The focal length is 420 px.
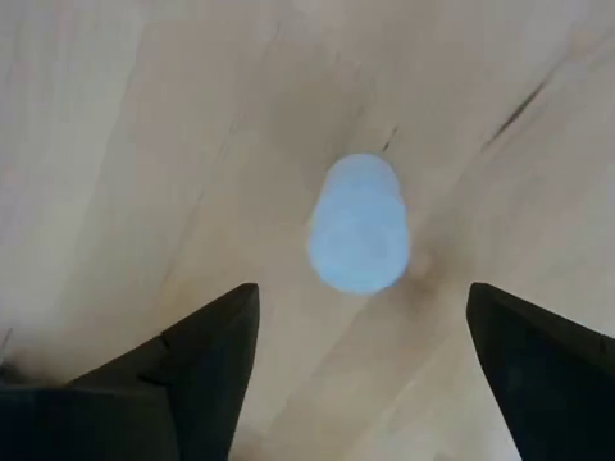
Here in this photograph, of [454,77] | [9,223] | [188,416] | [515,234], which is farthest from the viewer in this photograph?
[9,223]

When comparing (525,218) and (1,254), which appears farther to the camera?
(1,254)

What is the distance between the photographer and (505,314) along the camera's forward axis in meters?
0.086

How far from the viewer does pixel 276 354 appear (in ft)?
0.753

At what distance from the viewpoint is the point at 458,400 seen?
225mm

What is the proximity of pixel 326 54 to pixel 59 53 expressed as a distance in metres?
0.113

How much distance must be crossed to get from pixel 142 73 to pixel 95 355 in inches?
6.63

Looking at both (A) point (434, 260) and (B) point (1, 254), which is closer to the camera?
(A) point (434, 260)

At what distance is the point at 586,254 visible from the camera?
0.180m

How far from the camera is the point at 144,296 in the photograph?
22.6cm

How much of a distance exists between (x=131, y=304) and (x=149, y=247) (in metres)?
0.039

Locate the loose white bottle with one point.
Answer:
(356, 224)

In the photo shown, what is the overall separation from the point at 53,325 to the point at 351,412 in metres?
0.181

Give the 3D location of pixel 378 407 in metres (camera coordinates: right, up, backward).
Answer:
(0.041, -0.102, -0.236)

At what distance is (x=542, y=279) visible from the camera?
188 mm

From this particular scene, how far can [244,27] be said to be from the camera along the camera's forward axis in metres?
0.163

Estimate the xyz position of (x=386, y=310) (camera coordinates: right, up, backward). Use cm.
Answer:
(4.0, -4.0, -20.8)

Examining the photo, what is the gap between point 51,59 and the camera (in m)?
0.179
